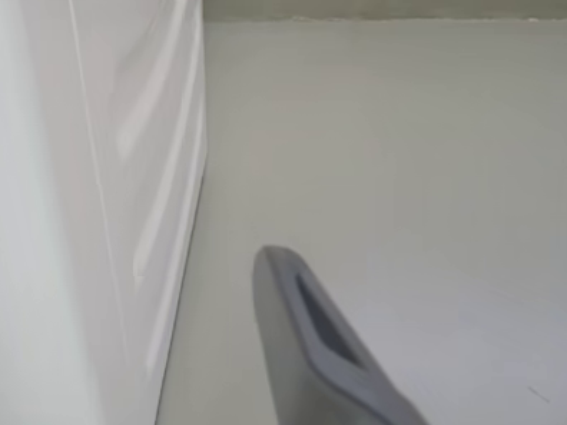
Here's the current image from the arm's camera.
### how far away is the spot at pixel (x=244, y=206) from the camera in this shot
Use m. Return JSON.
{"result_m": 0.683}

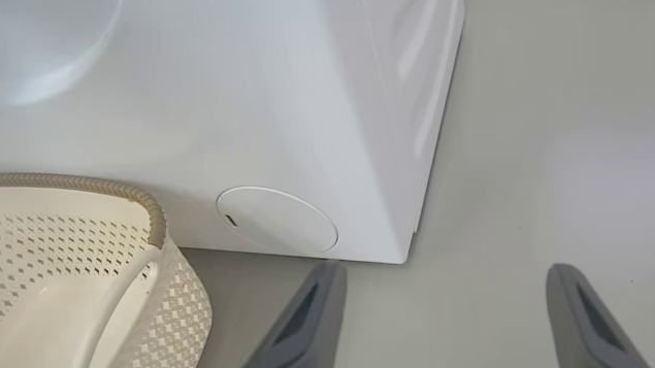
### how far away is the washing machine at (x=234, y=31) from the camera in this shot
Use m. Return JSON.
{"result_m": 0.287}

